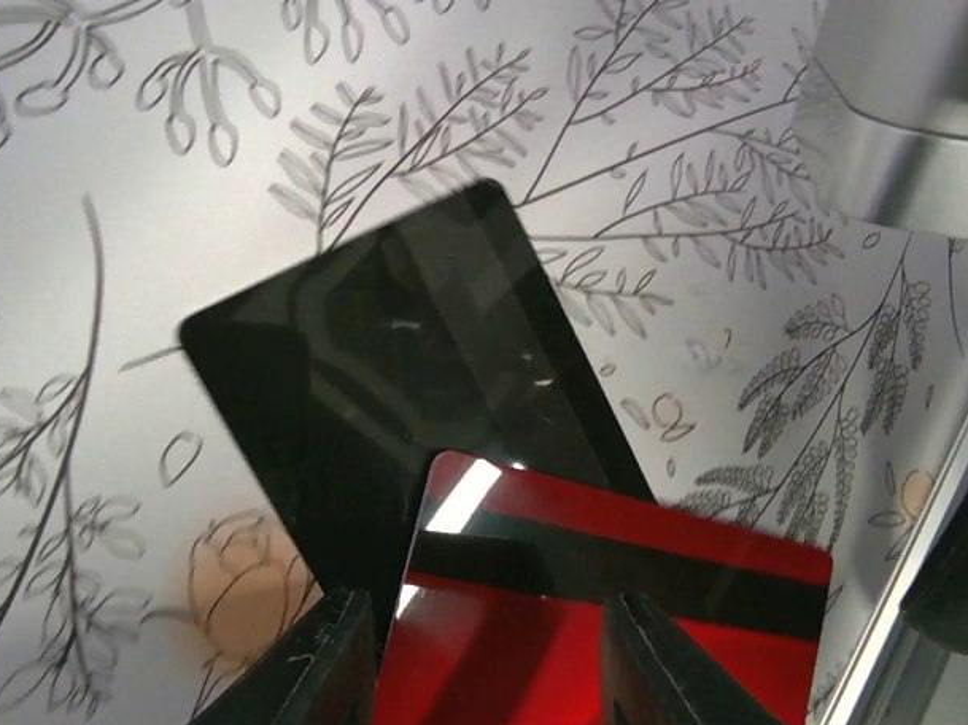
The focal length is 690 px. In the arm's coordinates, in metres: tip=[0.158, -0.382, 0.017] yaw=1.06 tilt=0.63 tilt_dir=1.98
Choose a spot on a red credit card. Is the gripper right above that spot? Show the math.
Red credit card: pixel (531, 544)
Where the gripper would land: (467, 612)
Gap right in the image ~ 0.011 m
Gap up in the image ~ 0.009 m
Image right, in the arm's axes = (cos(yaw), sin(yaw)) = (cos(1.06), sin(1.06)) = (0.489, 0.872)
Image up, in the arm's axes = (-sin(yaw), cos(yaw)) = (-0.872, 0.489)
Move = gap right * image right + gap up * image up = 0.011 * (0.489, 0.872) + 0.009 * (-0.872, 0.489) = (-0.002, 0.014) m
Goal = tip + move = (0.158, -0.382) + (-0.002, 0.014) = (0.156, -0.368) m
Length of the move = sqrt((-0.002)**2 + 0.014**2) = 0.014 m
Lined up (within 0.02 m)? 0.014 < 0.02, so yes
